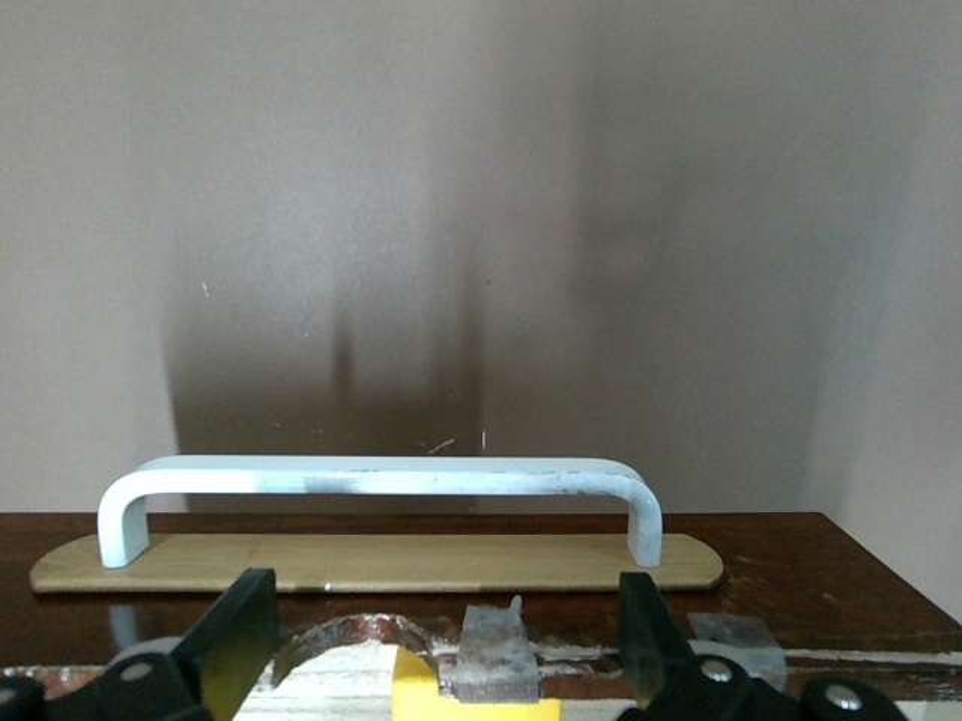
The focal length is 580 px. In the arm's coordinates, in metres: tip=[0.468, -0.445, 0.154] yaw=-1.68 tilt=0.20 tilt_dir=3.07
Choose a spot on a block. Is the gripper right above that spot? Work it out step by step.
Block: at (415, 688)
Spot straight below the gripper: (463, 396)
Error right in the image ~ -0.010 m
Error up in the image ~ -0.022 m
Image right, in the arm's axes = (cos(yaw), sin(yaw)) = (cos(-1.68), sin(-1.68)) = (-0.109, -0.994)
Image up, in the arm's axes = (-sin(yaw), cos(yaw)) = (0.994, -0.109)
Move = error right * image right + error up * image up = -0.010 * (-0.109, -0.994) + (-0.022) * (0.994, -0.109) = (-0.021, 0.012) m
Target = tip + move = (0.468, -0.445) + (-0.021, 0.012) = (0.447, -0.433) m
Distance to move = sqrt((-0.021)**2 + 0.012**2) = 0.024 m
Lined up (within 0.02 m)? 0.024 >= 0.02, so no
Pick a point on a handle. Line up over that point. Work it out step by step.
Handle: at (375, 476)
Spot straight below the gripper: (463, 396)
Error right in the image ~ -0.025 m
Error up in the image ~ 0.018 m (as if seen from straight overhead; perspective puts the point's pixel below the landing spot)
Image right, in the arm's axes = (cos(yaw), sin(yaw)) = (cos(-1.68), sin(-1.68)) = (-0.109, -0.994)
Image up, in the arm's axes = (-sin(yaw), cos(yaw)) = (0.994, -0.109)
Move = error right * image right + error up * image up = -0.025 * (-0.109, -0.994) + 0.018 * (0.994, -0.109) = (0.021, 0.023) m
Target = tip + move = (0.468, -0.445) + (0.021, 0.023) = (0.489, -0.422) m
Distance to move = sqrt(0.021**2 + 0.023**2) = 0.031 m
Already lined up (within 0.02 m)? 0.031 >= 0.02, so no
